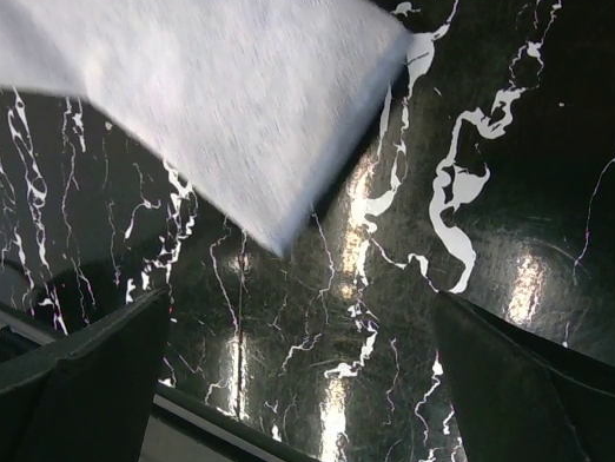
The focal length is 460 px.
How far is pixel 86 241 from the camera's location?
1.169 feet

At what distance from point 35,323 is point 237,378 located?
0.793 feet

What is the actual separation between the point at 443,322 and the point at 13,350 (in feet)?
1.56

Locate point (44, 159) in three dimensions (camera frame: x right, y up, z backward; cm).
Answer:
(-20.2, 5.5, -35.2)

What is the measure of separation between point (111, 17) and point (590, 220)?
0.822ft

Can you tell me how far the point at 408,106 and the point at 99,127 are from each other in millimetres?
213

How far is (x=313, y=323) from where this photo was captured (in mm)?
271

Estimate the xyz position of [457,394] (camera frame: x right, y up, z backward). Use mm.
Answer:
(41, -45, -125)

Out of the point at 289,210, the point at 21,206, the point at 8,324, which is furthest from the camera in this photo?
the point at 8,324

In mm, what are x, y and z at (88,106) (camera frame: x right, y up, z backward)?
(-148, 84, -312)

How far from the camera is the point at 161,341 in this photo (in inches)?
5.57

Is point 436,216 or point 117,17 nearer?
point 436,216

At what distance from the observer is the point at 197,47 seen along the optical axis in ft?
0.77

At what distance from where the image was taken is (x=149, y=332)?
0.13 meters

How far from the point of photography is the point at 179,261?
0.31m

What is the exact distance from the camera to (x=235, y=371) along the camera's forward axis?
12.46 inches

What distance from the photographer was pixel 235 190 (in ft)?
0.82

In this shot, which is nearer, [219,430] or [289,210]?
[289,210]

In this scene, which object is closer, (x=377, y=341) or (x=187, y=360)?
(x=377, y=341)

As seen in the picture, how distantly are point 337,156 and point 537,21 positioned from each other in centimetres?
10.0

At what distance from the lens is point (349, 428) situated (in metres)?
0.28

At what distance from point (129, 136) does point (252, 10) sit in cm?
12.8

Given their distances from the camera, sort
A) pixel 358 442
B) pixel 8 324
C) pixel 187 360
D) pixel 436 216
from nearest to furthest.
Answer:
pixel 436 216, pixel 358 442, pixel 187 360, pixel 8 324
